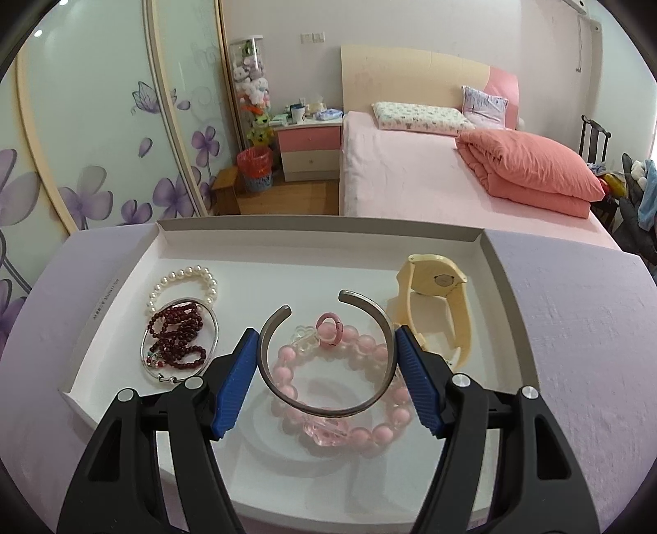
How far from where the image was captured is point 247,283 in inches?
7.95

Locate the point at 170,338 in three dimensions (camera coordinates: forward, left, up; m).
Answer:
(0.158, 0.119, -0.054)

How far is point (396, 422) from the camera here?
117mm

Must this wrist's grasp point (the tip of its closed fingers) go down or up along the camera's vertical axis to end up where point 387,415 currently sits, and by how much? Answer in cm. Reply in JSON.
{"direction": "down", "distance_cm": 4.5}

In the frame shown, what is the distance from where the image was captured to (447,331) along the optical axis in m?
0.161

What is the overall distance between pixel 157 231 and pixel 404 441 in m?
0.288

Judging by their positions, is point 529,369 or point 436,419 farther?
point 529,369

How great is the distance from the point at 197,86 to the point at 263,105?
0.543m

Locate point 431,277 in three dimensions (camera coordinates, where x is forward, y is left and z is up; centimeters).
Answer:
(16.4, -7.1, -0.7)

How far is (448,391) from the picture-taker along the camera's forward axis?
70 millimetres

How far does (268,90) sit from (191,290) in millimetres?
1941

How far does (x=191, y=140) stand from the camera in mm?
1219

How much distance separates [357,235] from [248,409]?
15.6 cm

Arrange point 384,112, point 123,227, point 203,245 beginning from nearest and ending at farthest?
1. point 203,245
2. point 123,227
3. point 384,112

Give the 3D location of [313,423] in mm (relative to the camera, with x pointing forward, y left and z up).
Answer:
(121, 8, -87)

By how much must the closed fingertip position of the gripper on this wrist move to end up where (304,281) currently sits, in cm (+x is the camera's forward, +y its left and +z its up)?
(7.1, 2.0, 2.5)

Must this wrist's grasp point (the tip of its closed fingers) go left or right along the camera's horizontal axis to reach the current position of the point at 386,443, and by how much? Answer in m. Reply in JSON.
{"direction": "right", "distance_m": 0.031}

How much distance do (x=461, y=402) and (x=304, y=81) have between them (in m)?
2.083

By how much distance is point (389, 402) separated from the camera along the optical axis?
12.5cm

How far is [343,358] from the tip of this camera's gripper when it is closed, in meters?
0.034

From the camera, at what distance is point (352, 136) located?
50.70 inches

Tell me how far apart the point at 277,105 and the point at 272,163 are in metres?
0.492

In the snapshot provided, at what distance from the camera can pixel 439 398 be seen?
0.068 metres

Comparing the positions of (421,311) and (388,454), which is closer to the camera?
(388,454)

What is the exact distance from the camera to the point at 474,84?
132.5cm

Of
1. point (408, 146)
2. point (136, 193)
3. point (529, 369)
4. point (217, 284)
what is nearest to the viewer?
point (529, 369)

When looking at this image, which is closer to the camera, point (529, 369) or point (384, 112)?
point (529, 369)
